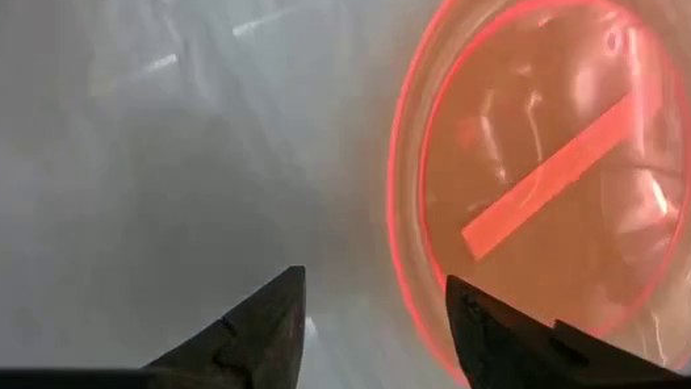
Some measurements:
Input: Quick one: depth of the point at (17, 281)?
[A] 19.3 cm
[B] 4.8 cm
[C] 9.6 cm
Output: C
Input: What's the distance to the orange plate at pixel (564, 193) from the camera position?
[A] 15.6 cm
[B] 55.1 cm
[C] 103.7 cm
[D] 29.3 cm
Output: A
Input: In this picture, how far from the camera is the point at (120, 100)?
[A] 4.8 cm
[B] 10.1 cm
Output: B
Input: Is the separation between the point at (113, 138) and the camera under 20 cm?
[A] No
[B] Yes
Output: B
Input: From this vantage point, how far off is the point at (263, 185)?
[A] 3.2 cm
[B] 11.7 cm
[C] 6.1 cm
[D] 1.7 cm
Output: B
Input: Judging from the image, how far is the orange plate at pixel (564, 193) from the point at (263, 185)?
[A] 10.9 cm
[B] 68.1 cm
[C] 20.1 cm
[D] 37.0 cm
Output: A
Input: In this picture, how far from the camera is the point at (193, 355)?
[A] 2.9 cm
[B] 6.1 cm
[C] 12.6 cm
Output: B
